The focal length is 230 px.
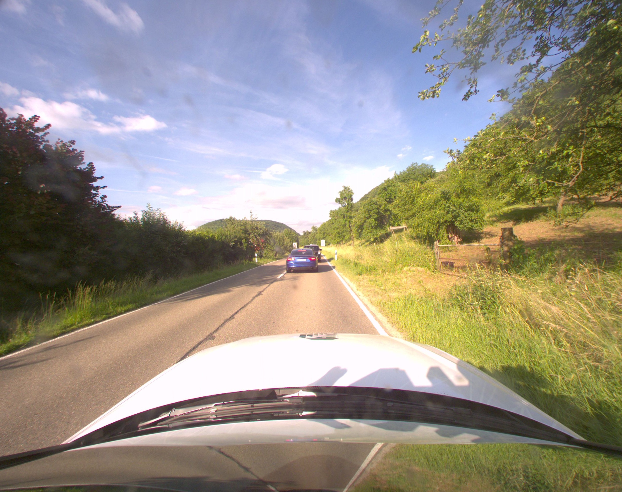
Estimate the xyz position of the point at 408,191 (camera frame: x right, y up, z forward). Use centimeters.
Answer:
(667, 376, 1676)

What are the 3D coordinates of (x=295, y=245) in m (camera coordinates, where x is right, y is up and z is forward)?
(-6.84, -0.24, 79.37)

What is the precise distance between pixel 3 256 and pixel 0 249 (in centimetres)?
89

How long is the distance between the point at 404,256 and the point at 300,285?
648cm

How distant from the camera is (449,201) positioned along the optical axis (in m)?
15.0

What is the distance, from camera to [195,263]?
19.2 m

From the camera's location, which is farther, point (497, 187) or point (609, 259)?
point (497, 187)

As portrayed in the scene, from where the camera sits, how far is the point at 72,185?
7995 mm

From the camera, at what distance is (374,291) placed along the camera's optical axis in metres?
7.31

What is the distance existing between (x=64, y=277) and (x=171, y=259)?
6.37m

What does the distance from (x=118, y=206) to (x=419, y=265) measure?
1214 centimetres

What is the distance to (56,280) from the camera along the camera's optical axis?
8.70 metres

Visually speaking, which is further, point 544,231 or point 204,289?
point 544,231

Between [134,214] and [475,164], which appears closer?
[475,164]

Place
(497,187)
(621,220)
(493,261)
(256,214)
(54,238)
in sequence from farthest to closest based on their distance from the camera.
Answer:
1. (256,214)
2. (497,187)
3. (621,220)
4. (54,238)
5. (493,261)

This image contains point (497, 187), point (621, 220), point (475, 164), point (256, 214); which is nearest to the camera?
point (475, 164)

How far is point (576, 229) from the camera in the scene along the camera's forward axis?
1280cm

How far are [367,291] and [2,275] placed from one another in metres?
10.4

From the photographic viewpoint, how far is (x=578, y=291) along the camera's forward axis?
4.07 meters

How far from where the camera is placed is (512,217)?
20.0 m

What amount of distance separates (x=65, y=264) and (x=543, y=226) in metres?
24.7

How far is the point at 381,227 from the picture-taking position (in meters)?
31.0

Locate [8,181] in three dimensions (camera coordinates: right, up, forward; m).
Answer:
(-8.64, 1.74, 6.55)
